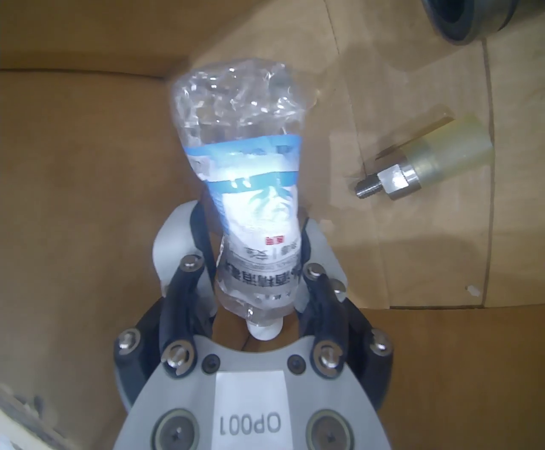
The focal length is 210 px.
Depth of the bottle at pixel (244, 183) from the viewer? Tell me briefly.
8.5 cm or so.

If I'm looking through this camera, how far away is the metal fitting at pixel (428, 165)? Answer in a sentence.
That's 10.1 cm.

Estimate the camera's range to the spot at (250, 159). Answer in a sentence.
I'd say 8.2 cm.

